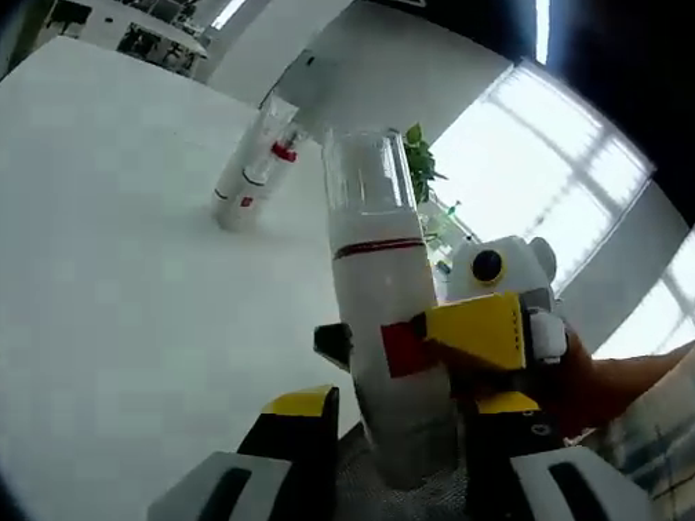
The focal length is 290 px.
farther from camera: pixel 284,265 than pixel 583,73?
no

farther from camera: pixel 174,272 than pixel 386,36?
no

farther from camera: pixel 440,199 than pixel 225,302?
yes

What depth does the camera see pixel 243,356 at in millimetres?
252 millimetres

Give me the direct distance from pixel 583,73 to pixel 440,199. I need it in millimetres.
2005 millimetres

Estimate the real-world distance between pixel 386,36 and pixel 225,302. I need it in millimetres.
3520 millimetres

